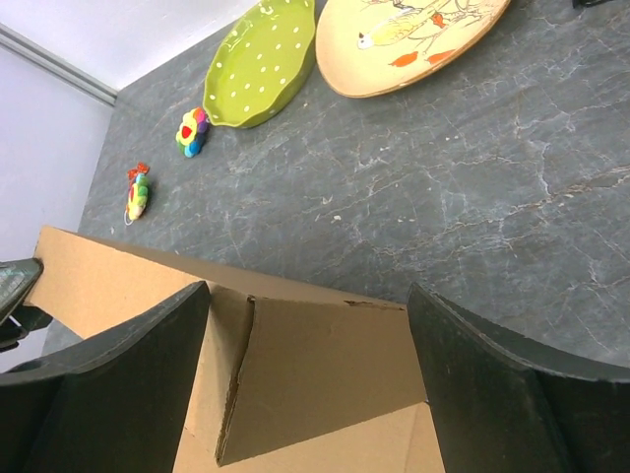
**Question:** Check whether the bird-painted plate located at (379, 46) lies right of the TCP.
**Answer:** yes

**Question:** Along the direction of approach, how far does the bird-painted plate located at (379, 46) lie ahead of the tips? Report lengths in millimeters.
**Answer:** roughly 306mm

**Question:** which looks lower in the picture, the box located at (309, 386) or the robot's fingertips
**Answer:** the box located at (309, 386)

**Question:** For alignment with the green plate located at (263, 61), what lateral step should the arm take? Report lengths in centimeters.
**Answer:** left by 5.9cm

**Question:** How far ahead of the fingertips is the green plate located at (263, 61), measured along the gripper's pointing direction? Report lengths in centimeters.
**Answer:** roughly 41.1cm

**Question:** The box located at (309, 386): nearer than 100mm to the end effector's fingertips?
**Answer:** yes

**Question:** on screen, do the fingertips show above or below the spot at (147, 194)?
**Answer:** below

